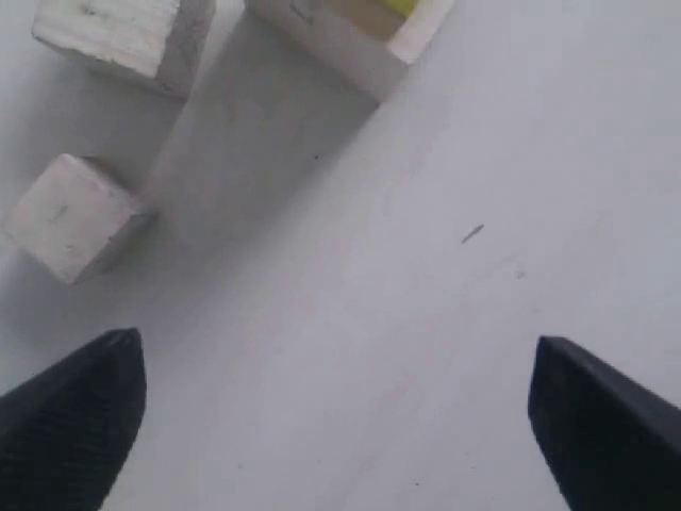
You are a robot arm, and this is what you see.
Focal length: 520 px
Seen from the gripper's frame, the fingertips reach the slightly smaller wood cube at (x=77, y=218) by moving 109 millimeters to the left, 1 millimeter up and 104 millimeters forward.
The small wood cube at (x=147, y=42) lies ahead of the gripper tips, along the gripper axis, by 115 millimeters.
Measured against the claw, the small wood cube at (x=147, y=42) lies left.
In the camera picture, the jaws need to travel toward the small wood cube at (x=147, y=42) by going up.
